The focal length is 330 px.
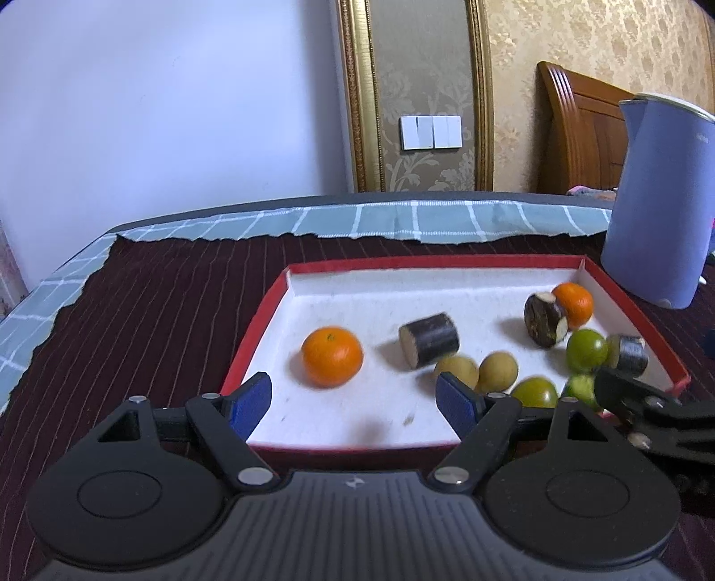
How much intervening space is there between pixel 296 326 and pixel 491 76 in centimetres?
87.0

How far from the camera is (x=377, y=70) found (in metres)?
0.682

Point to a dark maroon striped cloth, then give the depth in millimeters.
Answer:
(134, 313), 335 millimeters

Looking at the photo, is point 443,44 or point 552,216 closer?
point 552,216

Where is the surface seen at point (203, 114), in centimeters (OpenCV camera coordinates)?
(-40.4, -48.8, 72.9)

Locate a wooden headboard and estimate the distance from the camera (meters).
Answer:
(577, 130), 0.778 meters

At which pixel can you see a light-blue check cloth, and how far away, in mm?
(402, 219), 489 mm

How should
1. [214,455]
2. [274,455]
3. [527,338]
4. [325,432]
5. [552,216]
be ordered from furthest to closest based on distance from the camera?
[552,216] > [527,338] > [325,432] > [274,455] > [214,455]

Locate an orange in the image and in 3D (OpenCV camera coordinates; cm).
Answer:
[332, 356], at (-1.5, 3.8, 21.7)

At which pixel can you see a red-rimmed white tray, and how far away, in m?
(257, 333), 0.244 m

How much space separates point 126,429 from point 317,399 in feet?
0.503

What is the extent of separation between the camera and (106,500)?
42 millimetres

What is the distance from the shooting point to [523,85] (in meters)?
0.789

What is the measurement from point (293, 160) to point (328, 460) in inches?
33.05

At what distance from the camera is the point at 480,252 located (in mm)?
378

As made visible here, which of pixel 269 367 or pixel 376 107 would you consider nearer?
pixel 269 367

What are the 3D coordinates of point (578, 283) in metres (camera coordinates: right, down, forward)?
(0.238, -0.016, 0.300)

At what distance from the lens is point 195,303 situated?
0.339m

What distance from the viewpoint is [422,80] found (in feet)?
2.334

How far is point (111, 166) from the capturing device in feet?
2.394

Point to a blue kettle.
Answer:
(657, 201)

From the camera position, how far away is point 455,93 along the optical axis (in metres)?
0.739

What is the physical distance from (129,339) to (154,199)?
2.306 ft
